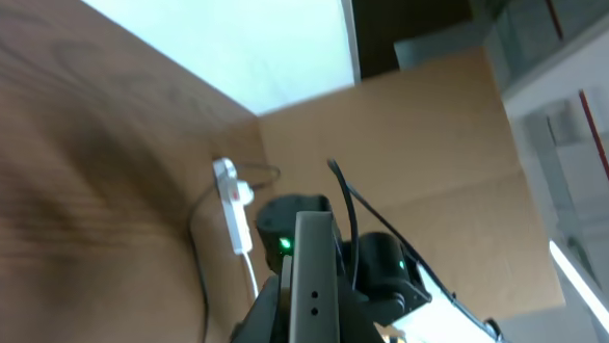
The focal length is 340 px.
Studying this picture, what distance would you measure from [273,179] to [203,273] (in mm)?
597

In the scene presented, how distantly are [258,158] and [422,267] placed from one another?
2.607ft

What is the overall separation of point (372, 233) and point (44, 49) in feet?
1.421

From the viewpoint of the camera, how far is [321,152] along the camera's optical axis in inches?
44.88

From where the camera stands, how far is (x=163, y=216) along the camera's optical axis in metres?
0.536

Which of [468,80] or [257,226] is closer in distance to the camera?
[257,226]

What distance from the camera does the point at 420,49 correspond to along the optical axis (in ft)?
3.581

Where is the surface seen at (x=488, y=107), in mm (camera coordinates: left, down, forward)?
(-571, -198, 1021)

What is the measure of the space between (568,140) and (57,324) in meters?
3.586

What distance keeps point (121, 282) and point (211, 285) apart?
22.0 centimetres

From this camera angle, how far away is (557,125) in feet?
9.491

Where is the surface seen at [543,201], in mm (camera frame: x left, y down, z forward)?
(-2283, 284, 3119)

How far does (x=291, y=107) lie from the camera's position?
118.6cm

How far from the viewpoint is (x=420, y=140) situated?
106.3 centimetres

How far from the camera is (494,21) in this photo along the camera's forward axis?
9.476ft

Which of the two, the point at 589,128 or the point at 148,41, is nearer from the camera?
the point at 148,41

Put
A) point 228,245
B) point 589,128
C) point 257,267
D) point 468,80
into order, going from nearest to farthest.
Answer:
1. point 228,245
2. point 257,267
3. point 468,80
4. point 589,128

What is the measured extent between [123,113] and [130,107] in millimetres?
25

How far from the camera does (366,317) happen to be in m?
0.069

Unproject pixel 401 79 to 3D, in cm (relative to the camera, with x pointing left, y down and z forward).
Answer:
(-31.7, -30.0, 109.4)

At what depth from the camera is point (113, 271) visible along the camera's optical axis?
411 millimetres

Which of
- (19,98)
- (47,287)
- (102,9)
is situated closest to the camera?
(47,287)

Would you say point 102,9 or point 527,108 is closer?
point 102,9
